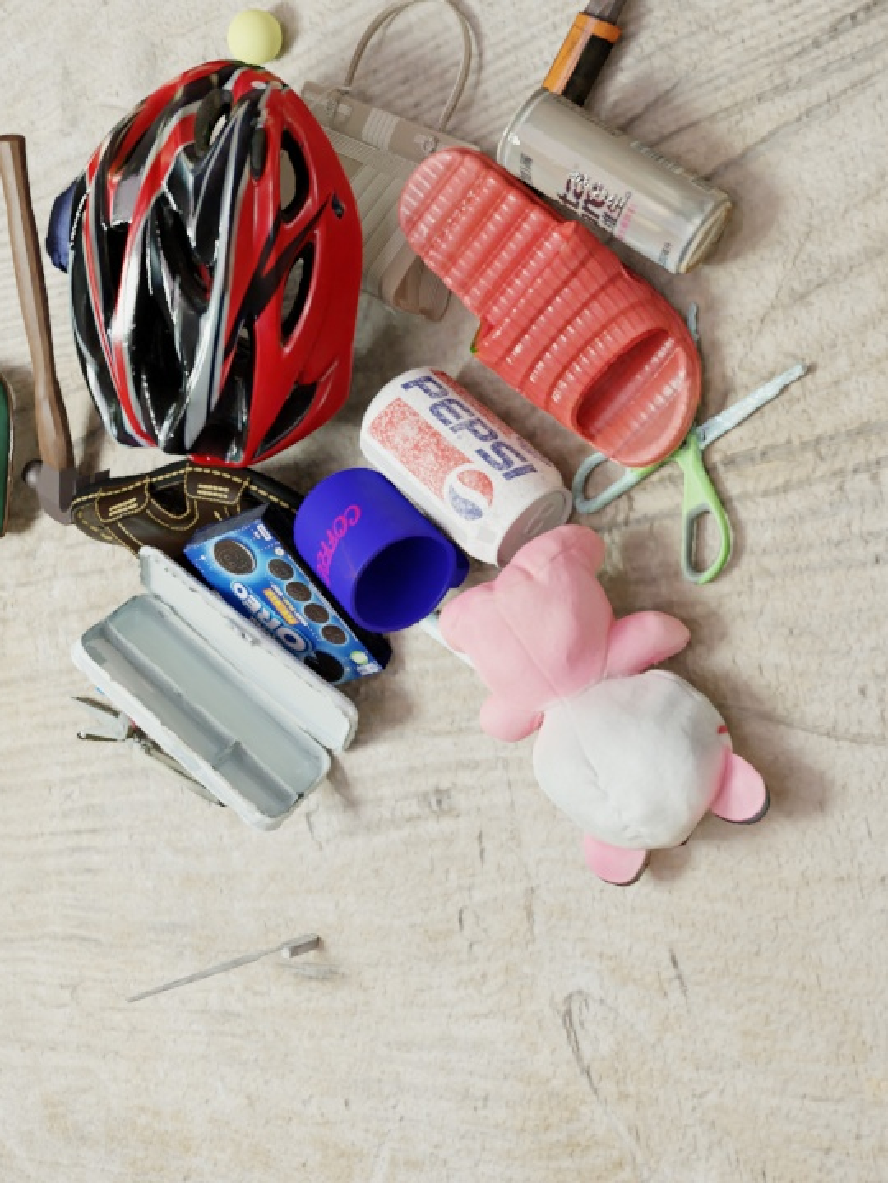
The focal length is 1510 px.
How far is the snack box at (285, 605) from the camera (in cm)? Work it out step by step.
Edge pixels: (222, 520), (349, 682)
Real span: about 14.7 cm
Span in pixels = sqrt((349 - 222)^2 + (682 - 520)^2) = 206 px
Distance from the camera = focal length * real span / span in pixels = 1510 * 14.7 / 206 = 107.8 cm
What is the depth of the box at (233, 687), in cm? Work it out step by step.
Edge pixels: (108, 613), (322, 781)
Real span: about 19.8 cm
Span in pixels = sqrt((322 - 108)^2 + (781 - 613)^2) = 272 px
Distance from the camera = focal length * real span / span in pixels = 1510 * 19.8 / 272 = 109.9 cm
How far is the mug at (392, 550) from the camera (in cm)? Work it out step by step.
Edge pixels: (310, 491), (435, 611)
Real span: about 11.6 cm
Span in pixels = sqrt((435 - 310)^2 + (611 - 491)^2) = 173 px
Distance from the camera = focal length * real span / span in pixels = 1510 * 11.6 / 173 = 101.2 cm
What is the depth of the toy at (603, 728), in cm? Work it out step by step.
Edge pixels: (525, 544), (678, 846)
Real span: about 20.9 cm
Span in pixels = sqrt((678 - 525)^2 + (846 - 544)^2) = 339 px
Distance from the camera = focal length * real span / span in pixels = 1510 * 20.9 / 339 = 93.1 cm
